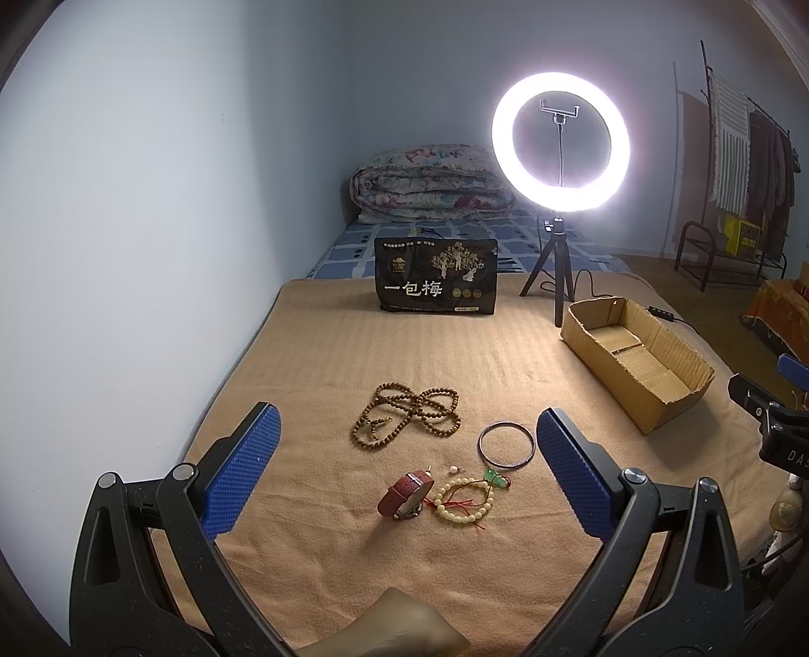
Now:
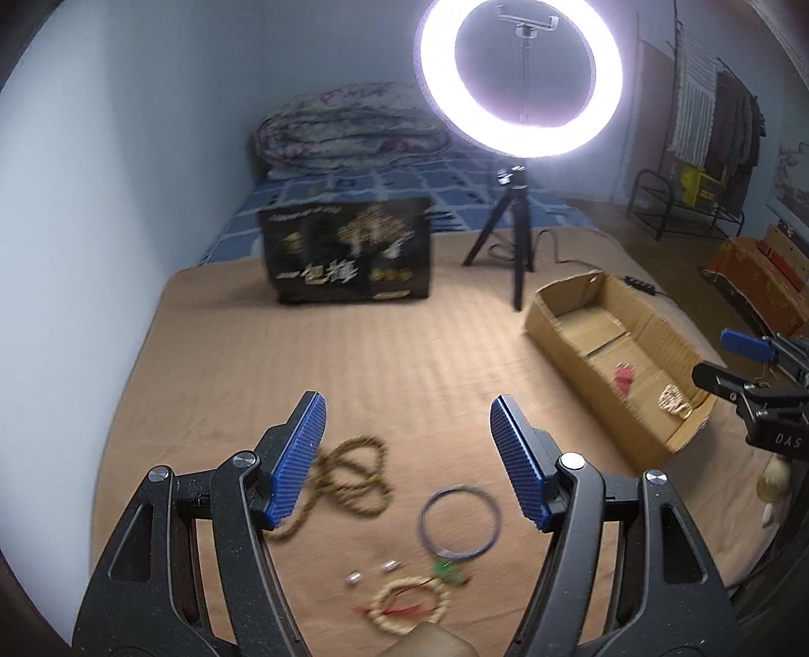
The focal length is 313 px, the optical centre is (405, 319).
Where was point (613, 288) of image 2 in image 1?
[631, 309]
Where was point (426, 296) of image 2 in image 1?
[491, 313]
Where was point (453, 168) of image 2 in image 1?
[517, 223]
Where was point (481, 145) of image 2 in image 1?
[532, 202]
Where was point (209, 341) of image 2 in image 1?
[324, 328]
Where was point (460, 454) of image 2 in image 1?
[509, 404]
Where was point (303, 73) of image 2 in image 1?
[387, 130]
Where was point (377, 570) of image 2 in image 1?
[443, 473]
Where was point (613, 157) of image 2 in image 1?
[662, 213]
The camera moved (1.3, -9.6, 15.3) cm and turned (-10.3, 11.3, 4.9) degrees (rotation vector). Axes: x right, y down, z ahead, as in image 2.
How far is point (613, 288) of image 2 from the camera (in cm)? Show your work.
Same point in image 1: (631, 309)
Lens distortion: too large to triangulate
Depth by eye ~ 39.1 cm
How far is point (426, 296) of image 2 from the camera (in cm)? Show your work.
Same point in image 1: (491, 313)
Lens distortion: small
Corrected for the turn = (491, 313) rotated by (10.3, -11.3, -4.9) degrees = (425, 252)
Parallax in y = 252 - 296 = -44 px
Pixels from centre = 252 - 319 = -67 px
Depth = (focal length * move down - pixels from centre * move ahead) / parallax = (313 * (-9.6) - (-67) * 15.3) / (-44) = (-3004.8 - (-1025.1)) / (-44) = -1979.7 / (-44) = 45.0 cm
